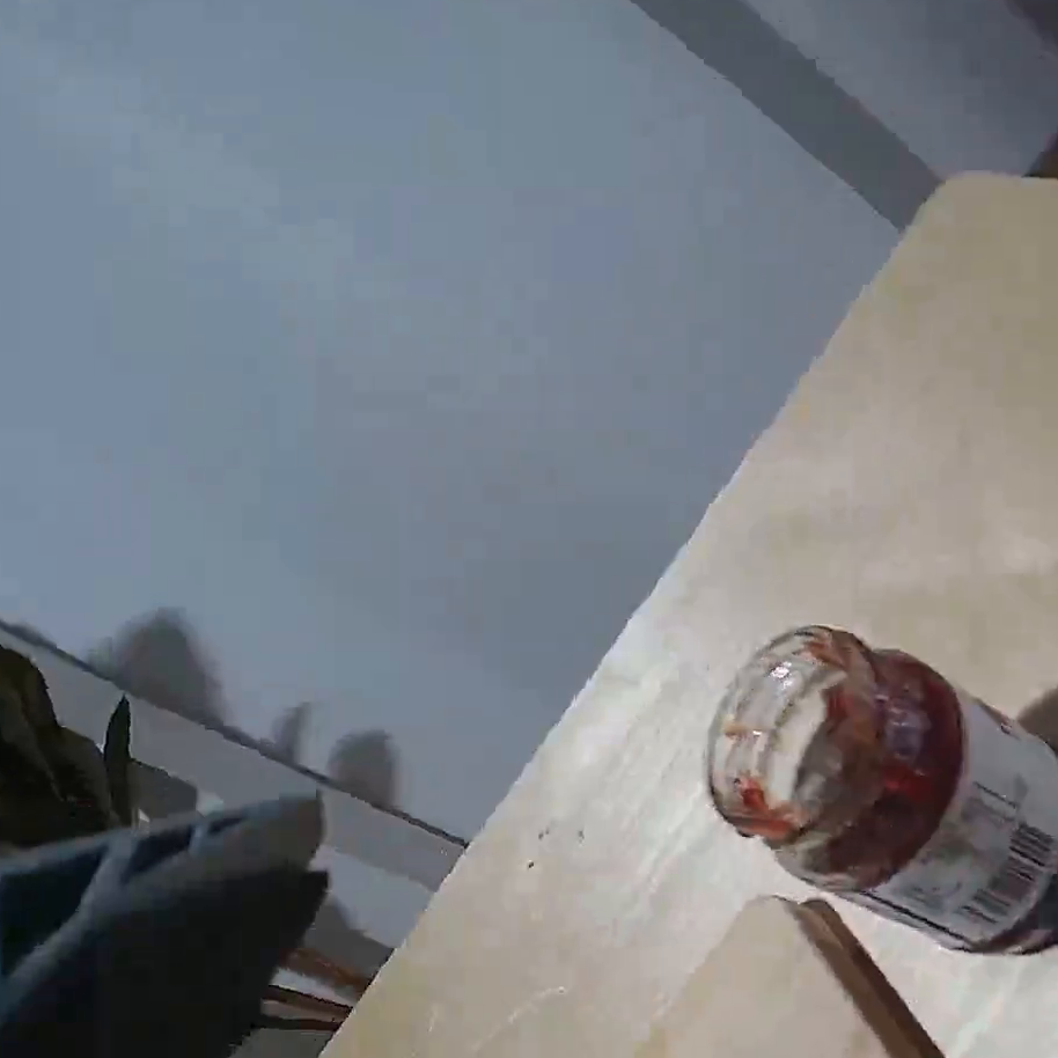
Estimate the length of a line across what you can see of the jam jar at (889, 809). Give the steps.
Actual size: about 5.2 cm
Opposite edges: (849, 896), (950, 680)
Apparent size = sqrt((950 - 849)^2 + (896 - 680)^2) = 238 px
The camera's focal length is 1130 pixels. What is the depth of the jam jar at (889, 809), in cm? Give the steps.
Depth = focal length * actual size / apparent size = 1130 * 5.2 / 238 = 24.7 cm
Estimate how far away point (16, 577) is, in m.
1.662
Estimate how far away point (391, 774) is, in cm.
193.6
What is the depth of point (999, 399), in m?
0.398
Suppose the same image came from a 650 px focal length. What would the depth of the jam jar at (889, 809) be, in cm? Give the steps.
Depth = focal length * actual size / apparent size = 650 * 5.2 / 238 = 14.2 cm
